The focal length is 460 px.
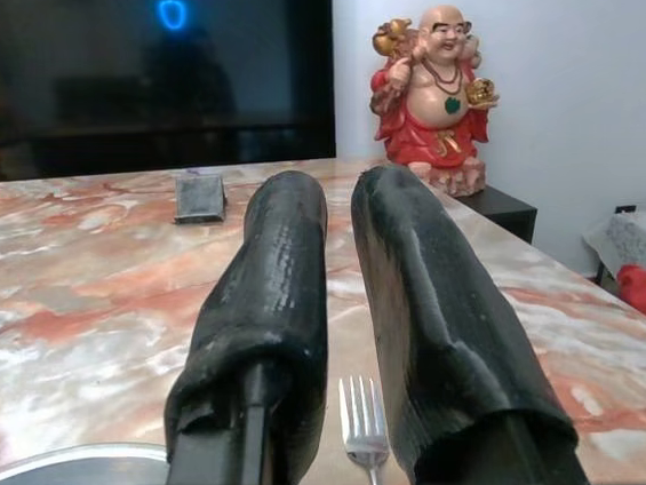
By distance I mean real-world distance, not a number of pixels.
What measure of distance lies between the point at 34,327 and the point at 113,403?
0.14 meters

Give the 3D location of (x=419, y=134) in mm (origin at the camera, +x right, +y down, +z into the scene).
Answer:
(245, -279, 1185)

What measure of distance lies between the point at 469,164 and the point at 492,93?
18.3 cm

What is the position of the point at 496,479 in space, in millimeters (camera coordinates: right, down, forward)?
(24, 33, 63)

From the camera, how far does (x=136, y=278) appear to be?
0.45 m

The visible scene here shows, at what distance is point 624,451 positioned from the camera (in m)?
0.25

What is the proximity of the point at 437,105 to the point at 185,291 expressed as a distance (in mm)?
917

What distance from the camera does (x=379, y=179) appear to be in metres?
0.09

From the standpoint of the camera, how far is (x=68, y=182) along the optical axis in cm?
80.3

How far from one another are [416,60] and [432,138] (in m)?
0.20

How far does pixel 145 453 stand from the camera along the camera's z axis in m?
0.21

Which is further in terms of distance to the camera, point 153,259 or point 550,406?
point 153,259

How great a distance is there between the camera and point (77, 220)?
0.61 metres

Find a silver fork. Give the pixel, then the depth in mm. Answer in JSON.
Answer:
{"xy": [363, 430], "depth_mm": 260}

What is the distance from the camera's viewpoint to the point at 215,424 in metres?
0.07

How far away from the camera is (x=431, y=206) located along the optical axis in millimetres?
81

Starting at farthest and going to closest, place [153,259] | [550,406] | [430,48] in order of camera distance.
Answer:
1. [430,48]
2. [153,259]
3. [550,406]

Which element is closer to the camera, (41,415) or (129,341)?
(41,415)
